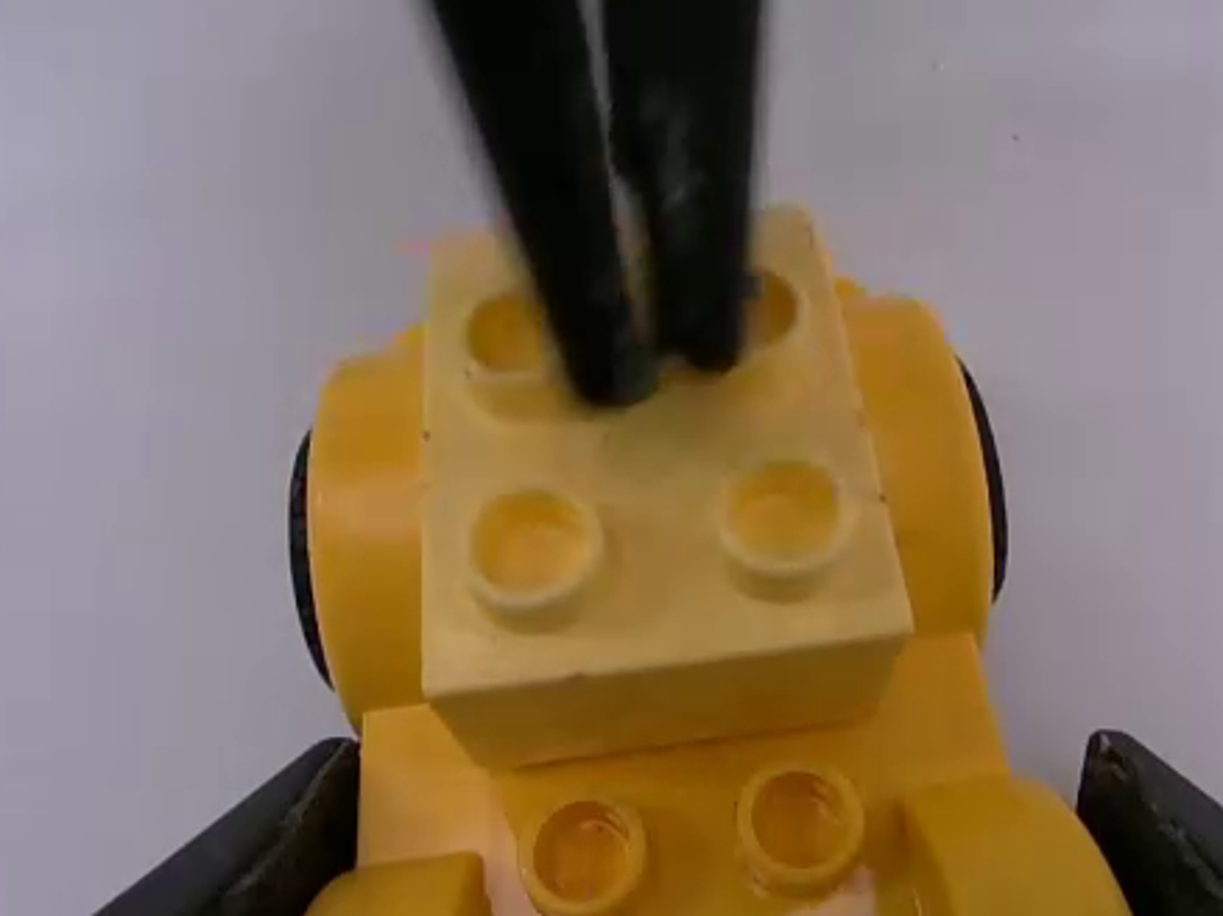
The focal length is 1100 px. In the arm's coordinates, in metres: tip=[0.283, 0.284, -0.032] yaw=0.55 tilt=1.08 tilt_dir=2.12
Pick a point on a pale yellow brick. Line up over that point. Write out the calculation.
Pale yellow brick: pixel (657, 534)
Spot straight below the gripper: (731, 802)
Gap right in the image ≈ -0.004 m
Gap up in the image ≈ 0.008 m
Image right, in the arm's axes = (cos(yaw), sin(yaw)) = (cos(0.55), sin(0.55)) = (0.853, 0.523)
Image up, in the arm's axes = (-sin(yaw), cos(yaw)) = (-0.523, 0.853)
Move = gap right × image right + gap up × image up = -0.004 × (0.853, 0.523) + 0.008 × (-0.523, 0.853) = (-0.008, 0.005) m
Target = tip + move = (0.283, 0.284) + (-0.008, 0.005) = (0.275, 0.289) m
Distance to move = √((-0.008)² + 0.005²) = 0.009 m
Already lined up (within 0.02 m)? 0.009 < 0.02, so yes
